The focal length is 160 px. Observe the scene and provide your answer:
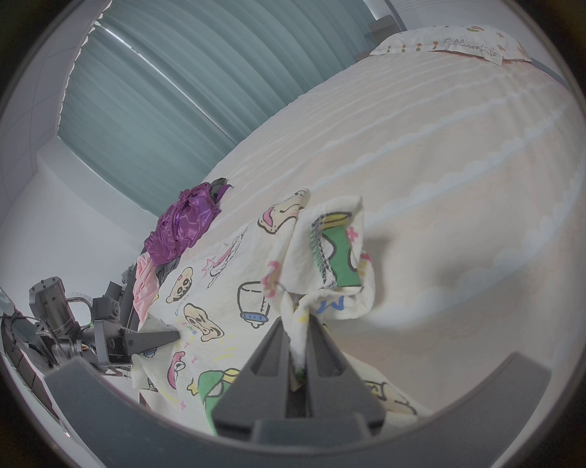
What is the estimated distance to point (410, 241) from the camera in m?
0.090

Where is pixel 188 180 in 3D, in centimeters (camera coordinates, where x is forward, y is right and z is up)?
(152.0, -116.9, 60.3)

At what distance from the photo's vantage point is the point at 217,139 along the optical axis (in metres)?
1.245

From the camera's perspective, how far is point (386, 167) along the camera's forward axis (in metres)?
0.137

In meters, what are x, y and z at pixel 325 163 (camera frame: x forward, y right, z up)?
(0.204, 0.045, 0.097)

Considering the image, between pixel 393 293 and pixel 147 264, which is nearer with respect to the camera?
pixel 393 293

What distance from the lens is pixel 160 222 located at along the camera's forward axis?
18.01 inches

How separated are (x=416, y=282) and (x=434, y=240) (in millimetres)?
31

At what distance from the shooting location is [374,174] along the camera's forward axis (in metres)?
0.142

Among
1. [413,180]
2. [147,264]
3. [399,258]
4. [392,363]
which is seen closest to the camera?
[392,363]

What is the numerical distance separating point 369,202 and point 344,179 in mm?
51

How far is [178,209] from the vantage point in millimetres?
418

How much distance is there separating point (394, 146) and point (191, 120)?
164.9 cm

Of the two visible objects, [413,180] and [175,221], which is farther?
[175,221]

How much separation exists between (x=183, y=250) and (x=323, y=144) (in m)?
0.491

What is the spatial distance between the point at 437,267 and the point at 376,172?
106 mm

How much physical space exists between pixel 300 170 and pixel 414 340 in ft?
0.784

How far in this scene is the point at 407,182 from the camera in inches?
4.50

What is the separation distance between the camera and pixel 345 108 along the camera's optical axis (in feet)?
0.893

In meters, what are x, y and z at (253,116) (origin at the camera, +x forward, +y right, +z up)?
(1.142, -0.333, 1.014)

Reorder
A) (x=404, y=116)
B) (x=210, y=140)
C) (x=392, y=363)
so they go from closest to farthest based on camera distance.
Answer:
(x=392, y=363), (x=404, y=116), (x=210, y=140)

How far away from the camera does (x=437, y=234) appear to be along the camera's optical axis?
8.1cm

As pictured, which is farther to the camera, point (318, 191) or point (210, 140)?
point (210, 140)
